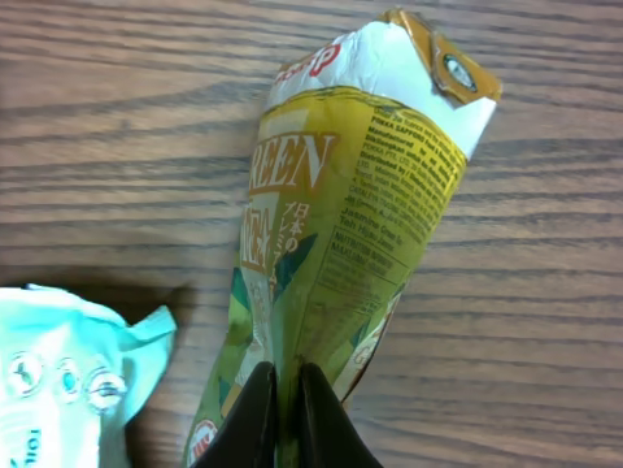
nearest to cam (point <301, 285>|point <239, 122>):
Point <301, 285>
nearest to cam (point <509, 234>|point <97, 358>):
Point <97, 358>
d(point <152, 144>, point <301, 285>):
9.2 cm
lens-to-point <230, 68> distance:
14.7 cm
point <152, 144> camera depth:
15.1 cm
